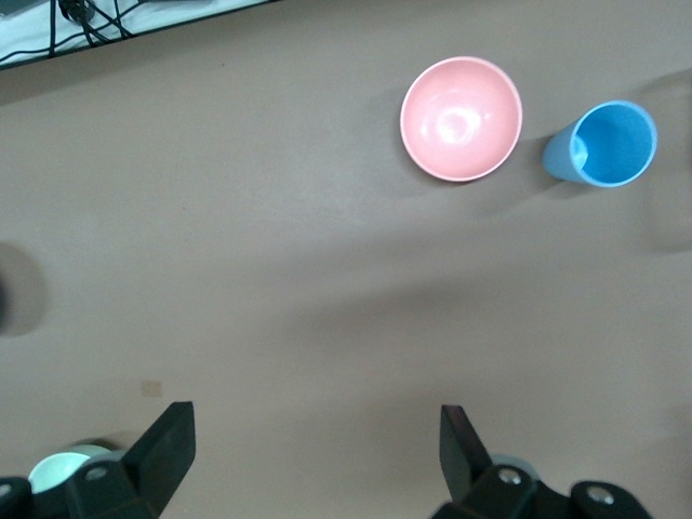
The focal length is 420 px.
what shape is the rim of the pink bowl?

the rim of the pink bowl is round.

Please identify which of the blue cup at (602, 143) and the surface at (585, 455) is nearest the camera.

the blue cup at (602, 143)

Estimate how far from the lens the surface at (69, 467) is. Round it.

about 59 centimeters

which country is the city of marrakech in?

morocco

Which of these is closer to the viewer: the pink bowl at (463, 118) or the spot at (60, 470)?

the pink bowl

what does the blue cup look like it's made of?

probably plastic

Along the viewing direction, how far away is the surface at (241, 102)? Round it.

about 53 centimeters

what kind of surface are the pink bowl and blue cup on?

they're on a plain, smooth greyish-beige surface.

